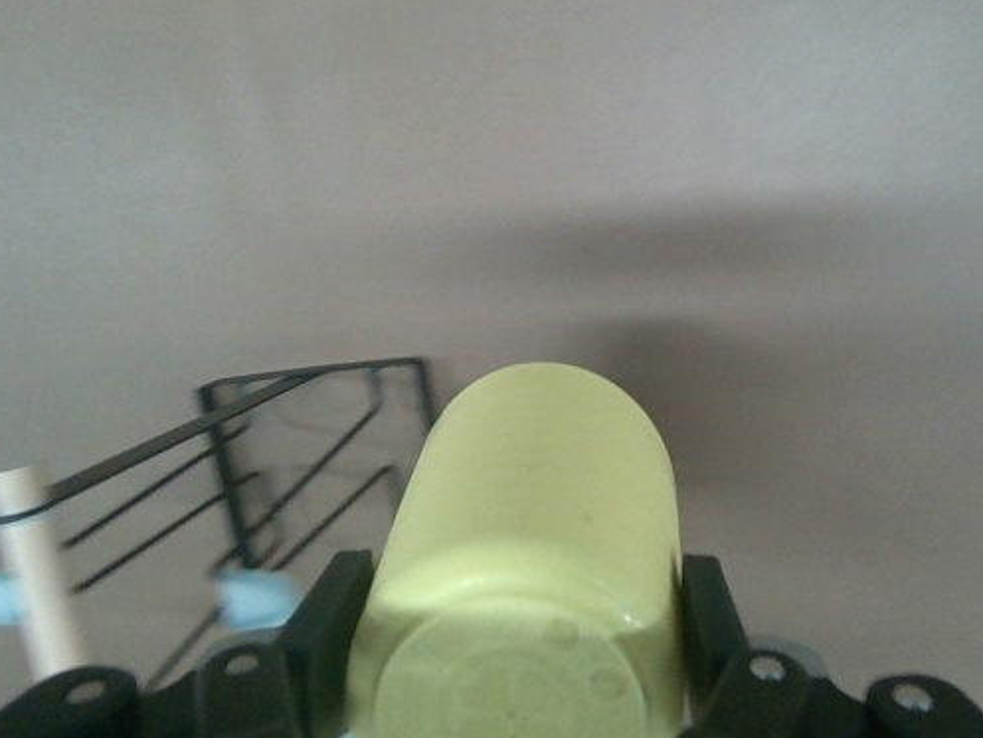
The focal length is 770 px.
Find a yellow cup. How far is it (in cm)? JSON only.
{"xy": [519, 655], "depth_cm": 11.9}
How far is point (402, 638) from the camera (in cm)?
12.0
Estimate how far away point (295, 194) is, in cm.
38.7
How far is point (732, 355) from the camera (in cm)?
35.5
